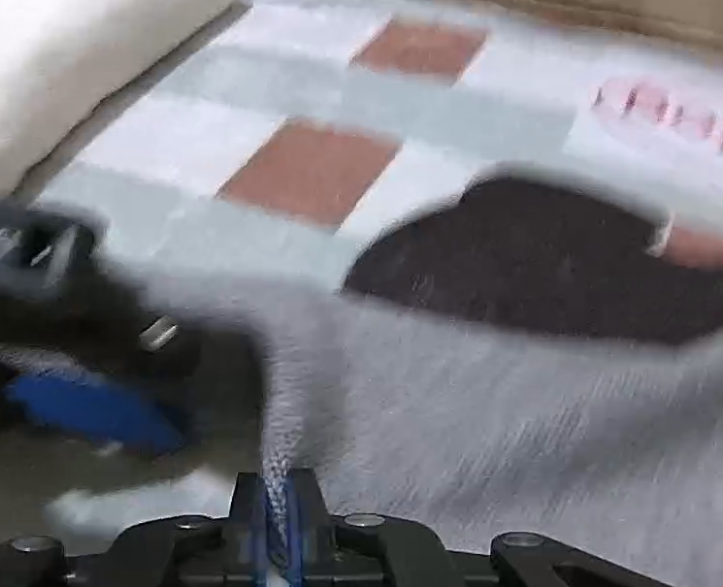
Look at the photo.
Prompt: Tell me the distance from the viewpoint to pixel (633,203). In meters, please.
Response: 0.318 m

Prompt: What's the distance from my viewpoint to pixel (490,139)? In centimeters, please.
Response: 35.9 cm

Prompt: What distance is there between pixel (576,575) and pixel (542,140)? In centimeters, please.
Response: 29.9 cm

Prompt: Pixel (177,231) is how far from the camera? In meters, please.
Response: 0.332 m

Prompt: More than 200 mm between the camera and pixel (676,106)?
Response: yep

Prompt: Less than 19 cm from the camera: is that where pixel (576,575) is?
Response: yep

